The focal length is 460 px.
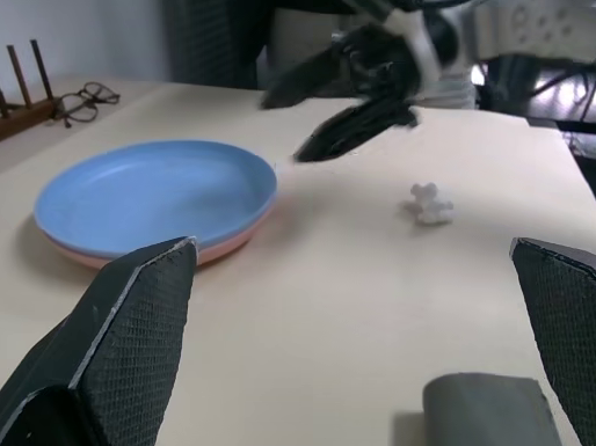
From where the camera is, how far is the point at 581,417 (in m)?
0.075

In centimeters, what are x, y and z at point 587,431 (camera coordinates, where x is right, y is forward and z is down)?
(4.8, 7.4, 3.5)

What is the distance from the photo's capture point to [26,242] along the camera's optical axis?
37.9cm

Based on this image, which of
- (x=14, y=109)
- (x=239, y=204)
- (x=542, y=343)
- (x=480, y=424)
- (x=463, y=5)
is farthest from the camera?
(x=14, y=109)

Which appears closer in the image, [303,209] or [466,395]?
[466,395]

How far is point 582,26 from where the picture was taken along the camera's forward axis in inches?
11.49

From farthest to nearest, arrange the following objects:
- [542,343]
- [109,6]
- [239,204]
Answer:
1. [109,6]
2. [239,204]
3. [542,343]

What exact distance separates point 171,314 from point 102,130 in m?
0.574

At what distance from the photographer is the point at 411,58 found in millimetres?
313

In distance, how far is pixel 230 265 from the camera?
13.86 inches

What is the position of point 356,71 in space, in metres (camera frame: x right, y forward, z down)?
(0.042, 0.326, -0.111)

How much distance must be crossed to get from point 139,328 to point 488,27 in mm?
333

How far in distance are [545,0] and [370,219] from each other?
0.690 feet

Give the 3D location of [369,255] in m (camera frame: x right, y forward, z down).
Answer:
(0.056, 0.361, 0.025)

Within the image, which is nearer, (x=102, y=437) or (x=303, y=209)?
(x=102, y=437)

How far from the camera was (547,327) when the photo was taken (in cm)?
8.7

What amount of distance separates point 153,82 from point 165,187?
0.424 metres

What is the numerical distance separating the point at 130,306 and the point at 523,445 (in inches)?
7.89

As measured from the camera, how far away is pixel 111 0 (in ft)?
3.028

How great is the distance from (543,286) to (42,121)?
2.250 feet

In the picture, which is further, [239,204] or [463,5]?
[239,204]

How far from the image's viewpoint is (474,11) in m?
0.315

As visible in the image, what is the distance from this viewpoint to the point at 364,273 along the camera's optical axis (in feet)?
1.121
